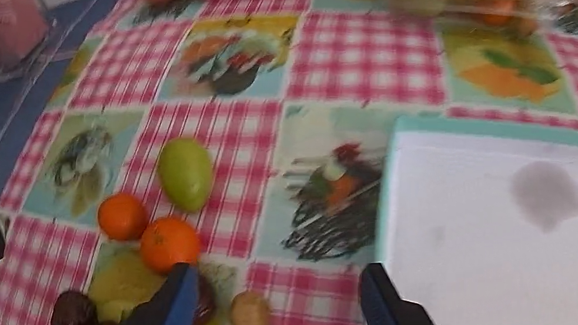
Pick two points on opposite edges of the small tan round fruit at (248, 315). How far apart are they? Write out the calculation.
Real size ≈ 2.1 cm
Edge pixels: (230, 315), (270, 315)
Size in pixels = 270 − 230 = 40 px
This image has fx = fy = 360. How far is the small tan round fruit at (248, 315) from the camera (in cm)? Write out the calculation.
Depth = focal length × real size ÷ size in pixels = 360 × 2.1 ÷ 40 = 18.9 cm
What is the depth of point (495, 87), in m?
0.235
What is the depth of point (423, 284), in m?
0.186
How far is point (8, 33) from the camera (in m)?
0.379
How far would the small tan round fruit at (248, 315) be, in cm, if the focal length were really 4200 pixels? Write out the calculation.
Depth = focal length × real size ÷ size in pixels = 4200 × 2.1 ÷ 40 = 220.5 cm
